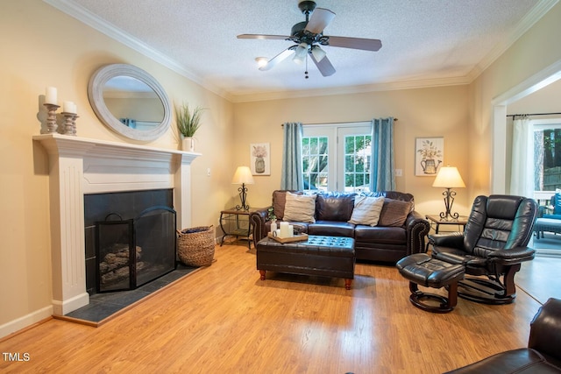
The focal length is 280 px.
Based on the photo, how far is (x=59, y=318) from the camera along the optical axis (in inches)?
92.5

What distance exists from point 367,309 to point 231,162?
3832mm

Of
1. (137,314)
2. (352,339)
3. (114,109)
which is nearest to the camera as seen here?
(352,339)

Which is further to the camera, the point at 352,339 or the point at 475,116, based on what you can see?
the point at 475,116

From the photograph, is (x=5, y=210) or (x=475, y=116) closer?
(x=5, y=210)

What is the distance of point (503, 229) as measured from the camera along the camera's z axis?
9.61 ft

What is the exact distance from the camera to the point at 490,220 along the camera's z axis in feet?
10.1

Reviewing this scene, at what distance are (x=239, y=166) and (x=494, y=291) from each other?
407 centimetres

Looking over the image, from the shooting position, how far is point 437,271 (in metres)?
2.41

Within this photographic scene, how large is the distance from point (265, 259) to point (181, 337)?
4.11 ft

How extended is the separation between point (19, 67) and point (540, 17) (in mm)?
4541

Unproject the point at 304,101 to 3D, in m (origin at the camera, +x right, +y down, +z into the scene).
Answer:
(0.45, -1.60, 5.11)

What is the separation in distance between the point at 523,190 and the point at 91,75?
228 inches

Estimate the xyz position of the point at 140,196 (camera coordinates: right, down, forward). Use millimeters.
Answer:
(-1640, 113, 3230)

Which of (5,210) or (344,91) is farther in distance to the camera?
(344,91)

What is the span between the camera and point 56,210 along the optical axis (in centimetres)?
234

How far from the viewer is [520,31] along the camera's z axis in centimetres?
287

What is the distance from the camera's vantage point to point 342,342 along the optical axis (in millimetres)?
2039

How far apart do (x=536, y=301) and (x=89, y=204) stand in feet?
14.5

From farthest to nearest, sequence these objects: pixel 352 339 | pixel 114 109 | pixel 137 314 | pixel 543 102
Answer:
pixel 543 102
pixel 114 109
pixel 137 314
pixel 352 339

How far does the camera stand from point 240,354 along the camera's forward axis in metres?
1.91

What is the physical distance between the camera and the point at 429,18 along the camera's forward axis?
8.87 ft

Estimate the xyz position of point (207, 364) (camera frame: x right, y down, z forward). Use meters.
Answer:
(-0.48, 1.17, 1.81)
